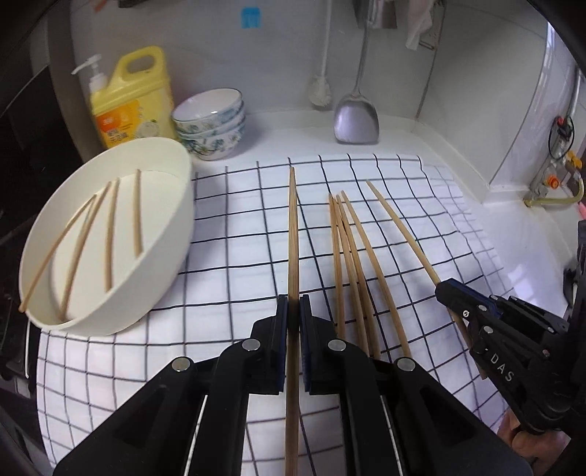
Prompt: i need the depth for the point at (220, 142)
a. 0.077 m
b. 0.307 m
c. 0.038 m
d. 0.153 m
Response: b

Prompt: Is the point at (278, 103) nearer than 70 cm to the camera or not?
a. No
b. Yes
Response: b

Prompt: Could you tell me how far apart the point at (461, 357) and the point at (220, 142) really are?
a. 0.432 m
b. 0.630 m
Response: a

